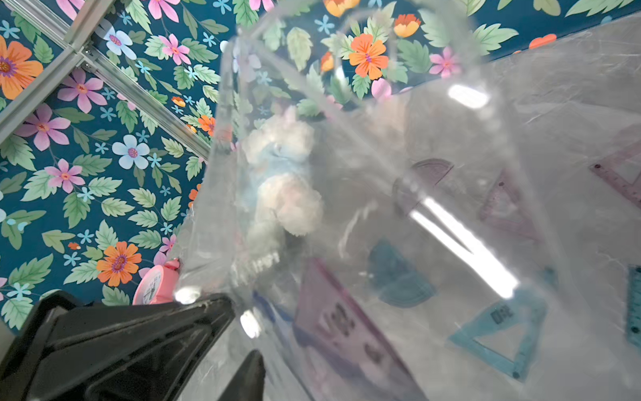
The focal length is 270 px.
- How far apart are the surface at (18, 112) and the surface at (566, 82) in real space, point to point in centimetres? Tell me briefly.
- Measured in 3D, the distance from the surface at (18, 112) to the surface at (566, 82) is 94.0 centimeters.
- Kindly provide the distance between the surface at (506, 108) and the surface at (360, 42). [centimetres] Tell me briefly.
- The 3D distance between the surface at (506, 108) and the surface at (360, 42) comes to 24.9 centimeters.
- How far off is the surface at (506, 108) from whoever took this picture in centimetres? Tell me briefly.
- The estimated depth of the surface at (506, 108) from the camera is 38.6 centimeters.
